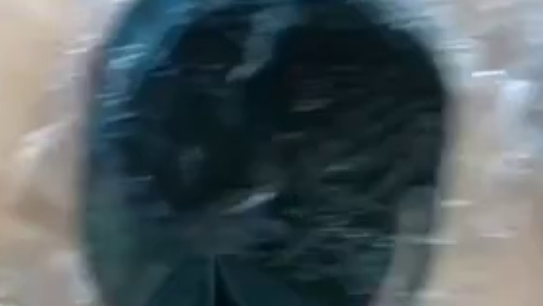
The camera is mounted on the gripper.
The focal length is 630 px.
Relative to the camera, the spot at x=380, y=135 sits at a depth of 13.1 centimeters.
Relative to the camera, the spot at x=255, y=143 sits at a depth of 12.7 centimeters.
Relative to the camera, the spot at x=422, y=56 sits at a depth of 13.0 centimeters.
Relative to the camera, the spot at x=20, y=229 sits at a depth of 12.9 centimeters.
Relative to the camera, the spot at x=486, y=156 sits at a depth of 13.7 centimeters.
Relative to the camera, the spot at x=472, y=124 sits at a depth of 13.5 centimeters.
